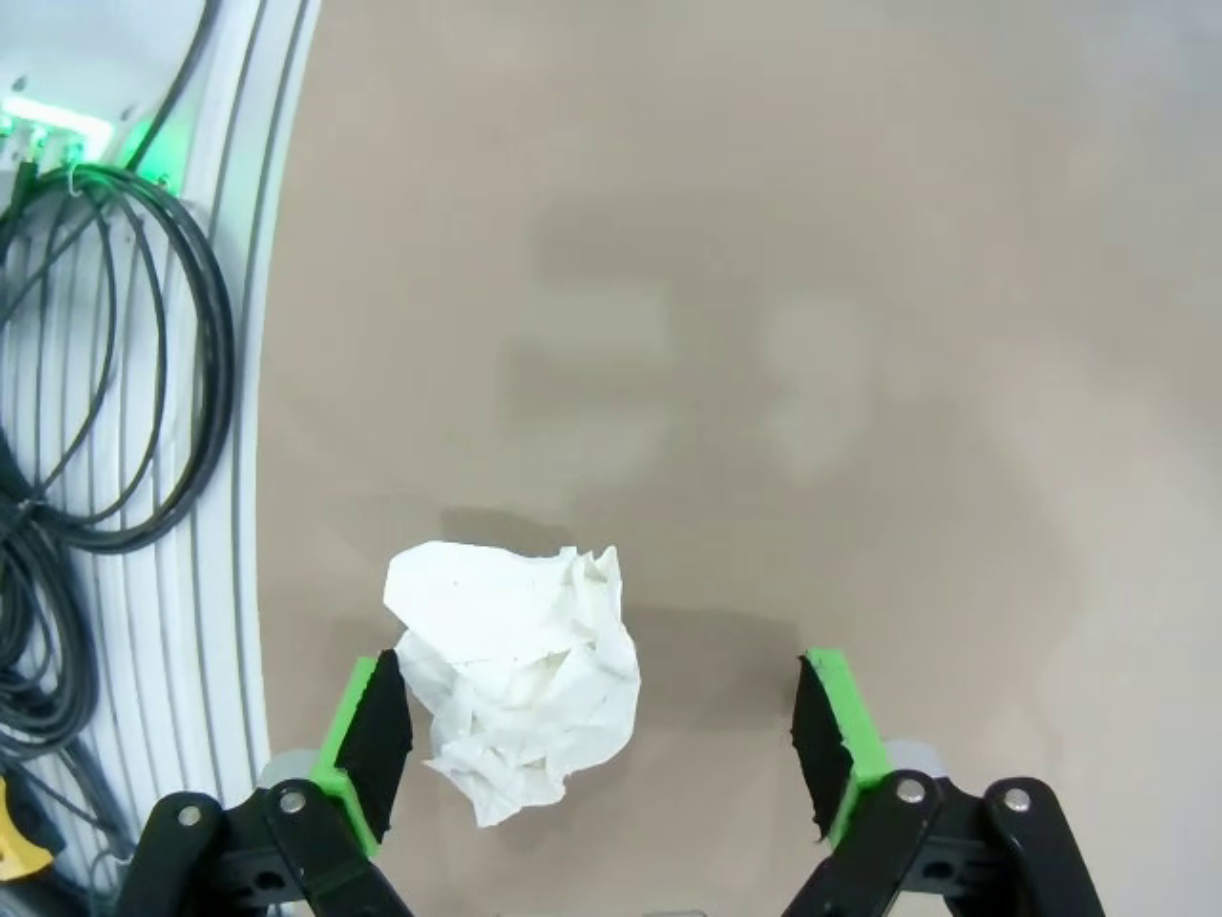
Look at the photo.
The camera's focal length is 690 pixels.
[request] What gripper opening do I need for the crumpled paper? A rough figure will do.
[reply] Just about 0.04 metres.
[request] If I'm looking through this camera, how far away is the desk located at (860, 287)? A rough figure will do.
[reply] 0.13 metres.
